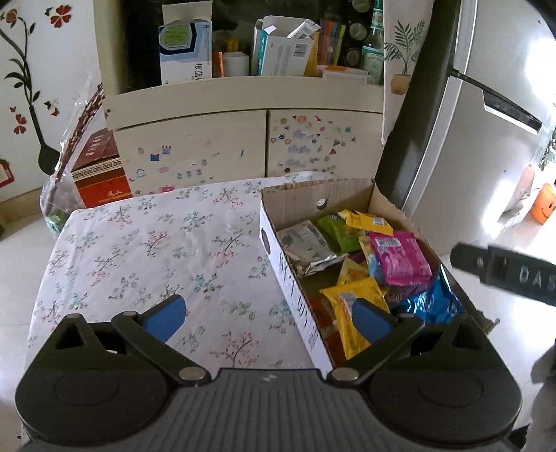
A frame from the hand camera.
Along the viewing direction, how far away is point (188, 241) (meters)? 0.374 meters
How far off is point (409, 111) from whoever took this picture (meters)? 0.481 meters
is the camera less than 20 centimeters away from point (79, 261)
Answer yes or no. no
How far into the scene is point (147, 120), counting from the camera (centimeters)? 35.4 centimeters
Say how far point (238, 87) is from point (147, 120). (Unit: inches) 6.1 inches
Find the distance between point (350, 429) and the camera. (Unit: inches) 1.6 inches
